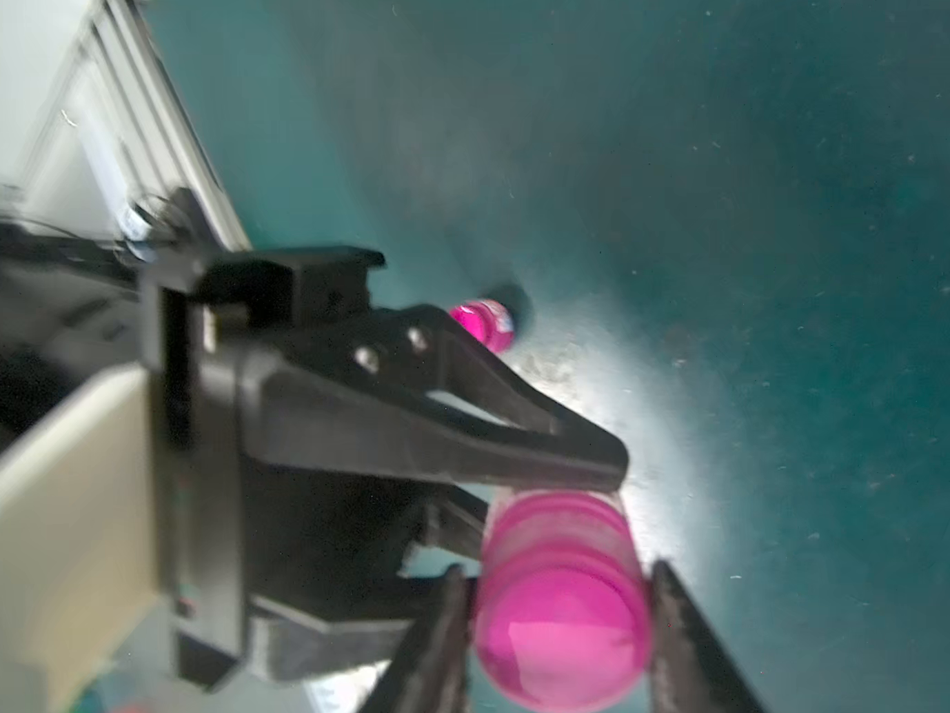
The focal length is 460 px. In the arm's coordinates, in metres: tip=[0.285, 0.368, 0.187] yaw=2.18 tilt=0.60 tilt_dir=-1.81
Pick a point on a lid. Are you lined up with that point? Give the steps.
Lid: pixel (562, 610)
Going straight down, the gripper lands at: (548, 590)
Gap right in the image ≈ 0.007 m
Gap up in the image ≈ 0.003 m
Image right, in the arm's axes = (cos(yaw), sin(yaw)) = (cos(2.18), sin(2.18)) = (-0.572, 0.820)
Image up, in the arm's axes = (-sin(yaw), cos(yaw)) = (-0.820, -0.572)
Move = gap right * image right + gap up * image up = 0.007 * (-0.572, 0.820) + 0.003 * (-0.820, -0.572) = (-0.006, 0.004) m
Goal = tip + move = (0.285, 0.368) + (-0.006, 0.004) = (0.279, 0.372) m
Length of the move = sqrt((-0.006)^2 + 0.004^2) = 0.007 m
Lined up (within 0.02 m)? 0.007 < 0.02, so yes
